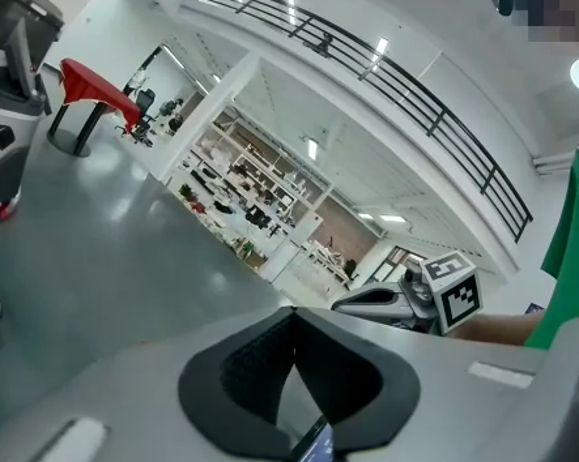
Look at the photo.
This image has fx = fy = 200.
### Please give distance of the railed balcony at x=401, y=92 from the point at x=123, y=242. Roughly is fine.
roughly 3.8 meters

